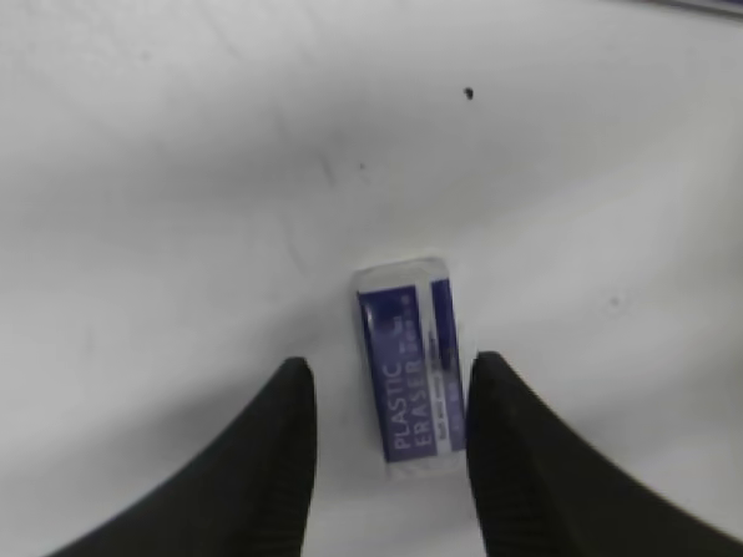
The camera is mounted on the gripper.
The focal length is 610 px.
Query: Gripper-to-blue-and-white eraser at (409, 368) alignment offset, please.
Result: 0.3 centimeters to the right, 0.2 centimeters up
Query: Quick check: fingertips to the blue-and-white eraser at (409, 368), along the approach axis, how far?
Result: about 1.0 centimeters
